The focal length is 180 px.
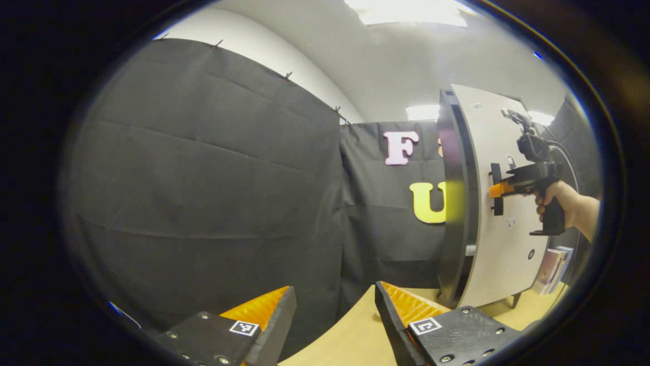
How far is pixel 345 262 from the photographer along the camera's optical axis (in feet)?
3.827

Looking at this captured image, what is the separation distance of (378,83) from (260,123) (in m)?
2.382

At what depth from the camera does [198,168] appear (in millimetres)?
553

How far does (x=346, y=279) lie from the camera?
3.688 ft

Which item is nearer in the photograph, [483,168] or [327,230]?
[483,168]

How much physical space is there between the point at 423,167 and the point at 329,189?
2.488ft

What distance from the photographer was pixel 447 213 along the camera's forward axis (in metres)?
0.659

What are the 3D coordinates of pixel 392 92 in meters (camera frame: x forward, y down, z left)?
(2.471, -1.730, -1.090)

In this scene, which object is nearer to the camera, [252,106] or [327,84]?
[252,106]

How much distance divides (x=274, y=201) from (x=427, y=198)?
102.4 centimetres

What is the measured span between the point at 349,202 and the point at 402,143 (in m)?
0.721

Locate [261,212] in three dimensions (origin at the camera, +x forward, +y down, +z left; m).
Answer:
(0.786, 0.155, 0.295)

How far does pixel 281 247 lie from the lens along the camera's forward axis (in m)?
0.845

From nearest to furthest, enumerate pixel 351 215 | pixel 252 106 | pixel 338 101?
pixel 252 106
pixel 351 215
pixel 338 101

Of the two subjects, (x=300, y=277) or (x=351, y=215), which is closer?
(x=300, y=277)

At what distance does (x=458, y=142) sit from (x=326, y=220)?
0.948 m

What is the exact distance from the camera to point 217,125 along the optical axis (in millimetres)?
623

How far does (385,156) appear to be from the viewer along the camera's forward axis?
1.381 metres

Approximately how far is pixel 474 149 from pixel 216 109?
0.986m

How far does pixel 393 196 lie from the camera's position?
1.229 m

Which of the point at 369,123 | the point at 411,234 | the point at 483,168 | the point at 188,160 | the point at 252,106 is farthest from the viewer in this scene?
the point at 369,123

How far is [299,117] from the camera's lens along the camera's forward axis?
109.7 cm

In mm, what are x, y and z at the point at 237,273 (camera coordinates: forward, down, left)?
(606, 433, 380)
